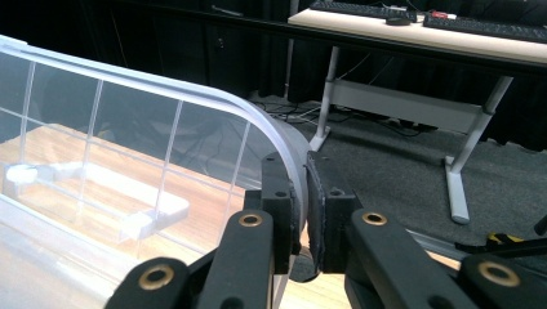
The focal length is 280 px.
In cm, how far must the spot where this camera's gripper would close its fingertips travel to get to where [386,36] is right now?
91.8

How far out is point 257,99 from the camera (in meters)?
2.11

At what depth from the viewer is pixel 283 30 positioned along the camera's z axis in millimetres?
905

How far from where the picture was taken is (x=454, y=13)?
126.5cm

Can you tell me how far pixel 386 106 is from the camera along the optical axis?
1.50 m

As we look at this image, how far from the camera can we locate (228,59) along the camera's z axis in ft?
5.31

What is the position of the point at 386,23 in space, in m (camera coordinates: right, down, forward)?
(0.422, -0.488, 1.029)

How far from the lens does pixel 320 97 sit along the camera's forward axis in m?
2.03

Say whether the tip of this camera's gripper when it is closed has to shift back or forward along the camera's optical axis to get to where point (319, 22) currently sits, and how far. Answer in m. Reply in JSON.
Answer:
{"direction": "forward", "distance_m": 0.866}

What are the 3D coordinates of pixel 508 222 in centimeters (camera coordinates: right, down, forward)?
(108.5, 30.6, 127.3)

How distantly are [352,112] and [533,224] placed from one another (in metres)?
1.15

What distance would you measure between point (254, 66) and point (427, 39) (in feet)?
4.41

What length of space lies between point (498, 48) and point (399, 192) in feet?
2.48

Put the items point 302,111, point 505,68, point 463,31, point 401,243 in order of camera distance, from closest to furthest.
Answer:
point 401,243, point 505,68, point 463,31, point 302,111

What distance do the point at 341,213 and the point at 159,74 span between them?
1.63m

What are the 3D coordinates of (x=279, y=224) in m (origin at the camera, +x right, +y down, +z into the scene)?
(0.002, 0.020, 0.080)

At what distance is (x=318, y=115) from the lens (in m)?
1.96

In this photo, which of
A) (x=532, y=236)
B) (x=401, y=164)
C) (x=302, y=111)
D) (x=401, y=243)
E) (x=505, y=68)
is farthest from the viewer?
(x=302, y=111)

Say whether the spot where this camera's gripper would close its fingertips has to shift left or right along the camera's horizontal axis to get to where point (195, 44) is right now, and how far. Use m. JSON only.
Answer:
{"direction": "left", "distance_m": 0.389}

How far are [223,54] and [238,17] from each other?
2.013 feet

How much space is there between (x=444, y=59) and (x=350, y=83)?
72.4 cm

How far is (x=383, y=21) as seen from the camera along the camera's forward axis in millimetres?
1065

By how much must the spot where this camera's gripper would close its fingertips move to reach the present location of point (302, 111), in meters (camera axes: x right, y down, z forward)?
(0.205, -0.322, 1.877)

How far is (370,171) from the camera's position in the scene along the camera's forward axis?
1.51m

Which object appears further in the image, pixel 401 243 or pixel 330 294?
pixel 330 294

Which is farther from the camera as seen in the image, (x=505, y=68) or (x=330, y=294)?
(x=505, y=68)

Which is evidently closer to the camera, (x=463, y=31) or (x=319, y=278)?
(x=319, y=278)
